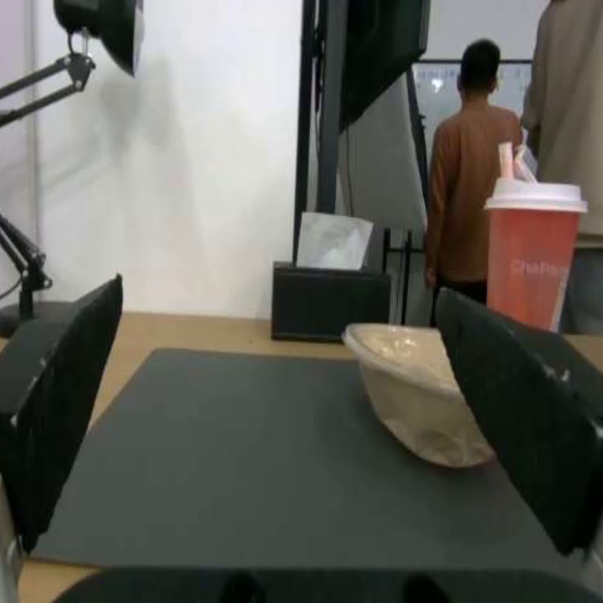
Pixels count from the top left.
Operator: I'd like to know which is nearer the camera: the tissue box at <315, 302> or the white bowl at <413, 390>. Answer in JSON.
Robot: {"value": "white bowl"}
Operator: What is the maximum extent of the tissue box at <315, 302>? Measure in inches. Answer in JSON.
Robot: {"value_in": 7.6}
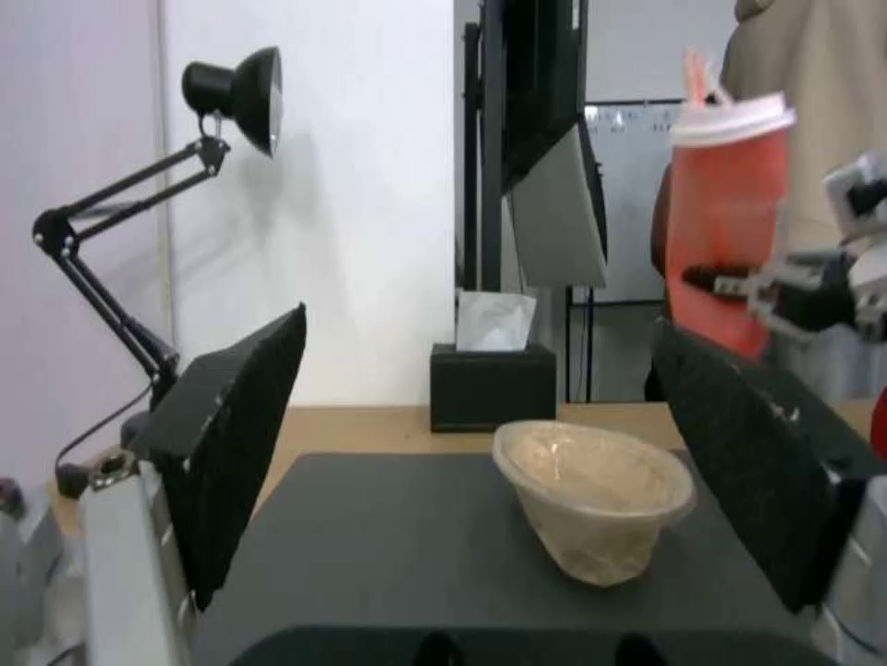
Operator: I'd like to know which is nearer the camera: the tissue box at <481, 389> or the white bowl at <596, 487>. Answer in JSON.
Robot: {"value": "white bowl"}
